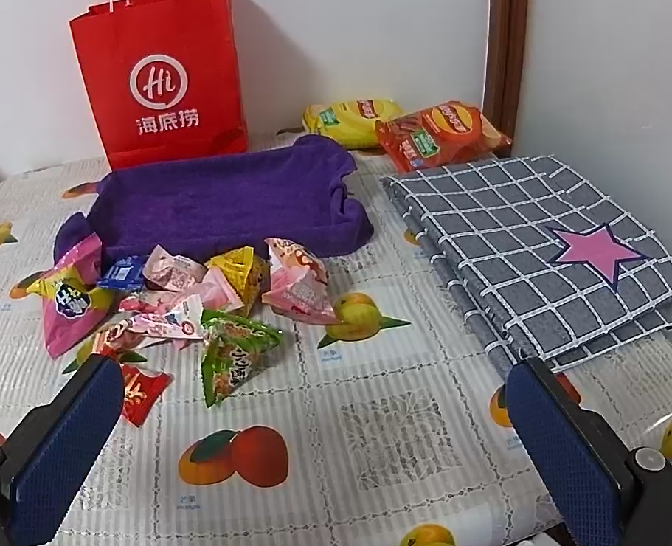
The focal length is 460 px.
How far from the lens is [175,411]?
34.9 cm

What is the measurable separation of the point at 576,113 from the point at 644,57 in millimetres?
185

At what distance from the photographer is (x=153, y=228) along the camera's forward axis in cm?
54.7

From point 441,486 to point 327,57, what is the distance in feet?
2.217

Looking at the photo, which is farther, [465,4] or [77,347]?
[465,4]

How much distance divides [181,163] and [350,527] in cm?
53.2

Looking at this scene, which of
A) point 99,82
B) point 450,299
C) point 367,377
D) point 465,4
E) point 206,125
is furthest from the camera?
point 465,4

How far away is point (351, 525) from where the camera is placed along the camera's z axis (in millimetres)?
277

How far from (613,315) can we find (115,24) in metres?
0.687

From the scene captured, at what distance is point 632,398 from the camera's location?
328 mm

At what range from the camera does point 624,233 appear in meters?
0.460

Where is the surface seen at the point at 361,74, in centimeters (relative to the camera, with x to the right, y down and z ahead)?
(4.8, -34.9, 74.7)

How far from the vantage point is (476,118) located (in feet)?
2.145

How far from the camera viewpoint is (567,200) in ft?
1.747

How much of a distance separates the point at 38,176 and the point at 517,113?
918 millimetres

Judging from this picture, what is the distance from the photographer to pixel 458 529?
272mm

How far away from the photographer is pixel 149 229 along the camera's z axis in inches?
21.54

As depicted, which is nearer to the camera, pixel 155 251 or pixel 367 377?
pixel 367 377

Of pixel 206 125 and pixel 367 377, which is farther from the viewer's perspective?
pixel 206 125

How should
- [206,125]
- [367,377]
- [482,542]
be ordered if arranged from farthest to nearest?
[206,125] > [367,377] > [482,542]

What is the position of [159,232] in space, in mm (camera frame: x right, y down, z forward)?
(-222, -49, 540)

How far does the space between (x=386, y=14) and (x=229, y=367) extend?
632 millimetres

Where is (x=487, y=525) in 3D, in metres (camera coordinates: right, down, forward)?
(0.108, 0.181, 0.274)
